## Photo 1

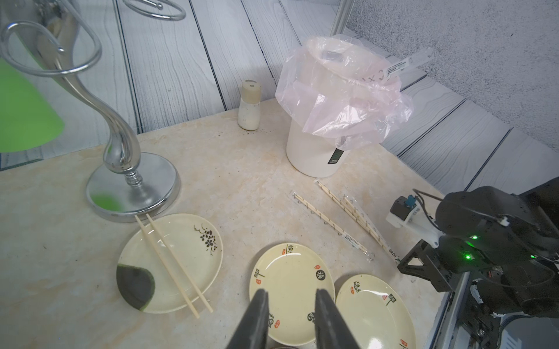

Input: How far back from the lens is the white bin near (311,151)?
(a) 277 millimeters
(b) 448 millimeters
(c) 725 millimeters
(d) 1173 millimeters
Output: (b)
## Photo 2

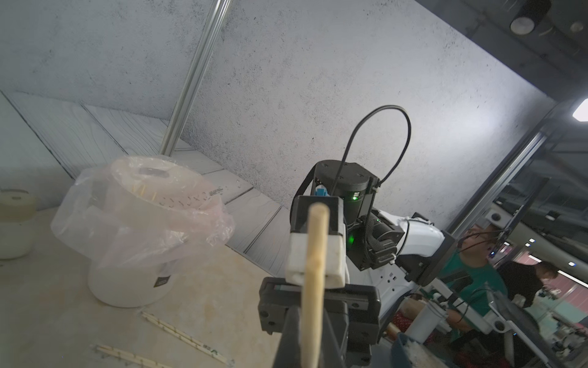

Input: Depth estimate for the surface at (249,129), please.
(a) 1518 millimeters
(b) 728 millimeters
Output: (b)
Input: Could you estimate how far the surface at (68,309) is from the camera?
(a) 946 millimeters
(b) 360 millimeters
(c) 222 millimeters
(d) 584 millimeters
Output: (b)
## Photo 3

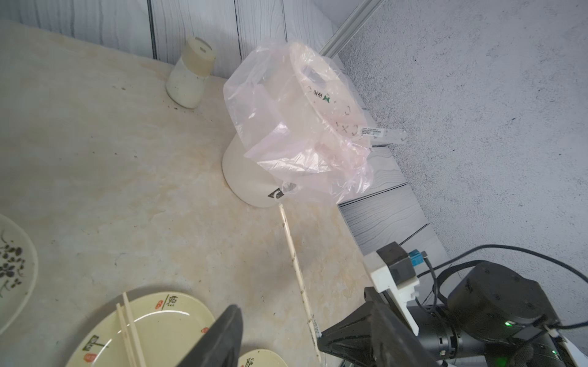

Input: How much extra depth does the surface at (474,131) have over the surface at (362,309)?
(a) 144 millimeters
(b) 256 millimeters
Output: (b)
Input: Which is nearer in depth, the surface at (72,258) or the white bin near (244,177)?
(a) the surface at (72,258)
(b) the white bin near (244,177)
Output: (a)
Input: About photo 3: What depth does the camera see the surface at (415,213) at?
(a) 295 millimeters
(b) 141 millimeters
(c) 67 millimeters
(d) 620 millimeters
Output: (d)
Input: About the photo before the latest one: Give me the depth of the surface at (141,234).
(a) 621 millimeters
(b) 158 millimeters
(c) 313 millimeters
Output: (c)
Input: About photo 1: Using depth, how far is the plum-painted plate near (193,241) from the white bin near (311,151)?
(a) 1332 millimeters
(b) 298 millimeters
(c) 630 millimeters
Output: (b)
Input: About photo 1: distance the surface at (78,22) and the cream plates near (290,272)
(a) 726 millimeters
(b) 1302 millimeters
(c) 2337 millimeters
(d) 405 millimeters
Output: (d)
